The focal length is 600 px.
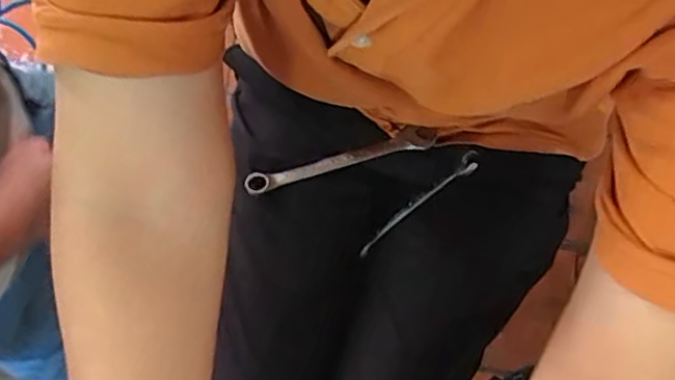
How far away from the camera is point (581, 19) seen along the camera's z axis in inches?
9.32

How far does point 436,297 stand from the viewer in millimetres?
539

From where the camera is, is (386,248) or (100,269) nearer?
(100,269)

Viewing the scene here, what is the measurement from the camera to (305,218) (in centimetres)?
57.4

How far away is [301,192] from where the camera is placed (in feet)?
1.891

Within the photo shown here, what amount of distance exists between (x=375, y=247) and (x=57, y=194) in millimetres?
342

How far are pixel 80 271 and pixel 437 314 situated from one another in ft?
1.136

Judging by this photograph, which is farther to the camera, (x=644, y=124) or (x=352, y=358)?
(x=352, y=358)

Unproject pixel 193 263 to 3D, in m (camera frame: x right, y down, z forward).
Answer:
(-0.070, 0.036, 0.290)

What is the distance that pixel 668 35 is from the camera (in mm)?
217

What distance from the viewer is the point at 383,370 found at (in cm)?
52.7

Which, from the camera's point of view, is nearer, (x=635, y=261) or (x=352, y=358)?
(x=635, y=261)

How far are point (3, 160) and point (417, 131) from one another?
38.0 centimetres

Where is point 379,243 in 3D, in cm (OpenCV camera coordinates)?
(4.0, 5.1, 56.8)

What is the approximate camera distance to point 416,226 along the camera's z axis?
0.557 meters

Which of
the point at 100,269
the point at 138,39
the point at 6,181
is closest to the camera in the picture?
the point at 138,39

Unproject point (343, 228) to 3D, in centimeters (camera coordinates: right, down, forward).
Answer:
(0.6, 3.8, 57.6)

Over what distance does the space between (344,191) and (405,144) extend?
77 mm

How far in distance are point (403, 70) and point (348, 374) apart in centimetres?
31.7

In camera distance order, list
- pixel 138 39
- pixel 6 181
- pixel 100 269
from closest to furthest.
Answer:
pixel 138 39 → pixel 100 269 → pixel 6 181

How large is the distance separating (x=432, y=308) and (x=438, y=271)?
0.034 m

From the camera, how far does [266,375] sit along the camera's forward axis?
1.754ft

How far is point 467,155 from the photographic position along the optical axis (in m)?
0.541
